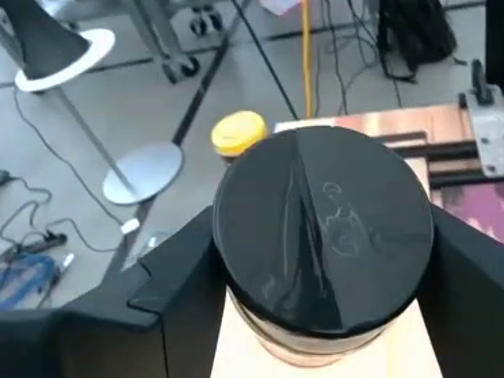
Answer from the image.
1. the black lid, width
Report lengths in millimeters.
43
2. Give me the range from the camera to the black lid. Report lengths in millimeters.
86
